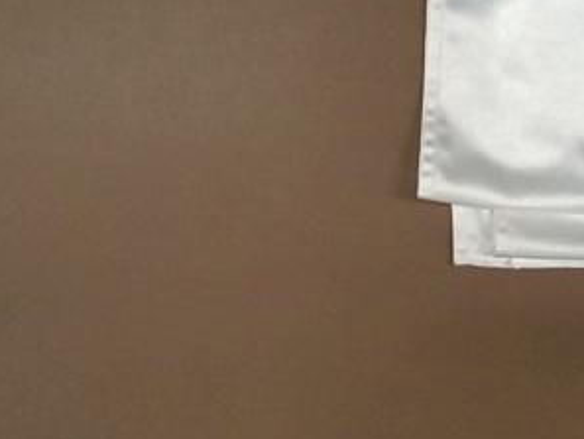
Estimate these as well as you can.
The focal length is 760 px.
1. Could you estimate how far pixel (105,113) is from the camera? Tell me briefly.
Roughly 61.5 centimeters from the viewpoint.
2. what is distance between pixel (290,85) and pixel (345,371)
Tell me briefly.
That's roughly 23.0 centimeters.
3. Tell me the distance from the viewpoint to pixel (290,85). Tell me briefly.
Estimated at 59.3 centimeters.
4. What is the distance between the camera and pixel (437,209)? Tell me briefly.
About 58.7 centimeters.
